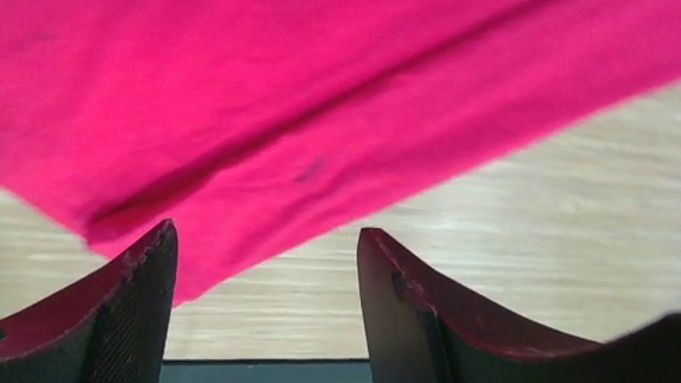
> For alignment with the cloth at (237, 31), what lateral step should the arm take in centimeters?
1.4 centimeters to the left
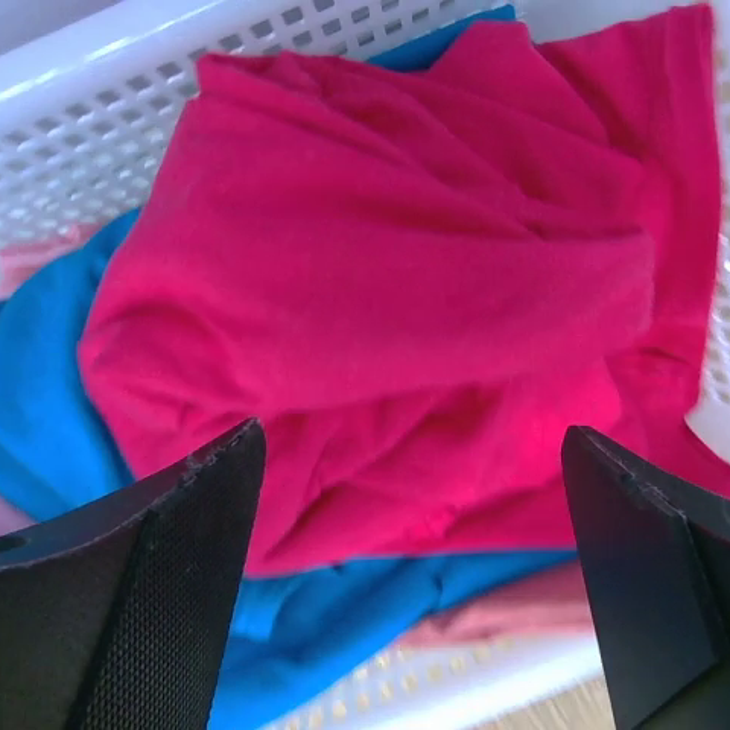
> For alignment with the cloth at (446, 265), what lateral step should the arm take in centimeters?
0.9 centimeters to the right
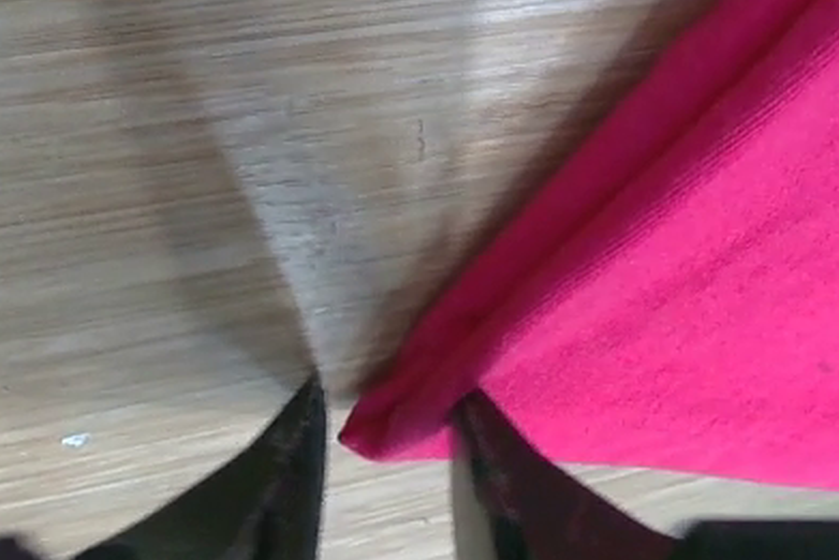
> For alignment with the cloth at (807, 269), what lateral step should the arm take in centimeters?
7.2 centimeters to the right
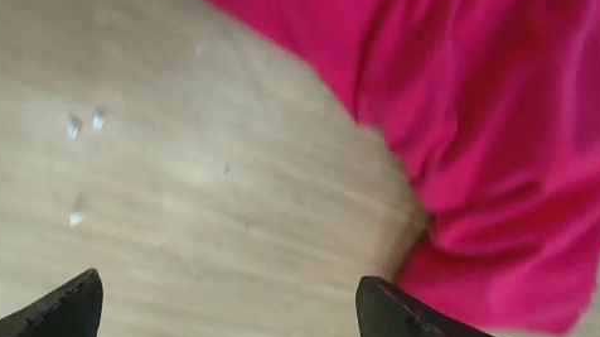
> For alignment with the cloth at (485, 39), what lateral step should the arm take in centimeters?
11.2 centimeters to the right
